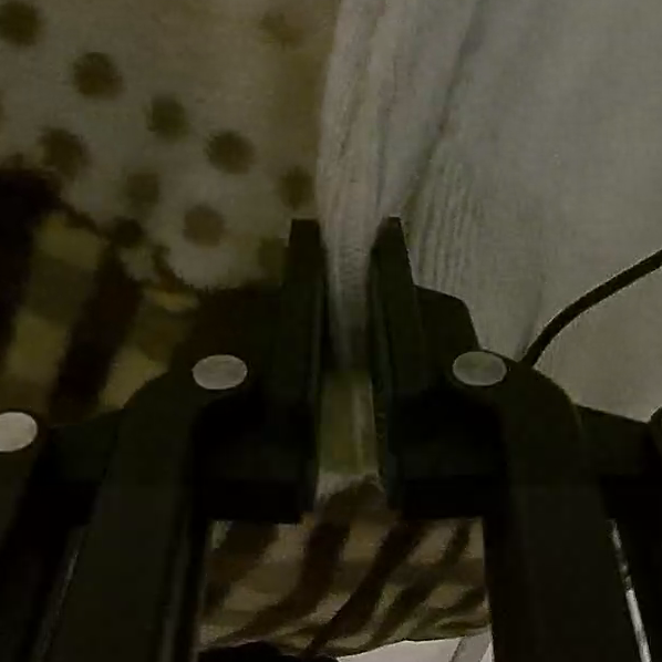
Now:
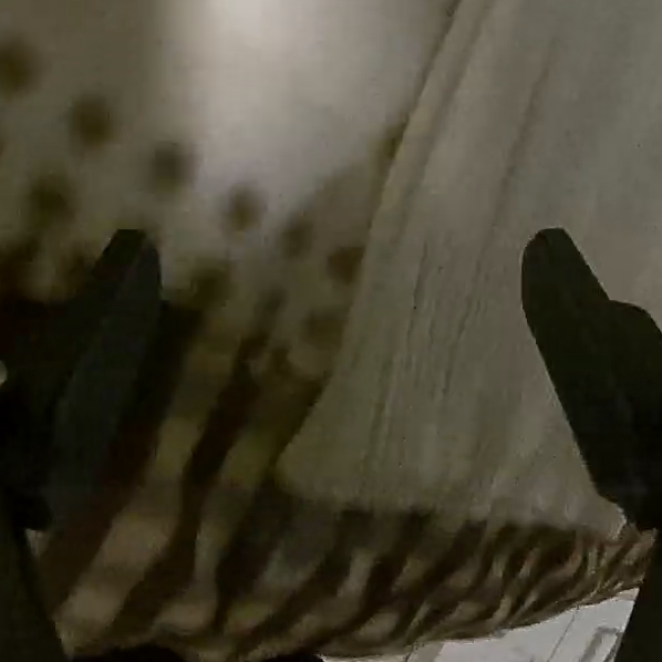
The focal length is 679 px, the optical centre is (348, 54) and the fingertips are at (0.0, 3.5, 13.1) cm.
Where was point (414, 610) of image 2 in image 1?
[376, 591]
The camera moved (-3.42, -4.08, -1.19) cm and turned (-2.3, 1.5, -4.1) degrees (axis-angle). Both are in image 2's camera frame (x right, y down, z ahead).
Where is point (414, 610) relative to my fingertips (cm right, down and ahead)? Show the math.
Match in image 1: (376, 591)
Lens distortion: too large to triangulate
Depth ≈ 20.2 cm
Right of the camera ≈ 2.6 cm
Down from the camera ≈ 22.1 cm
Offset = (right, down, depth) − fingertips = (2.6, 22.1, 20.2) − (0.0, 3.5, 13.1) = (2.6, 18.6, 7.1) cm
Would the fingertips close on that exact spot? no
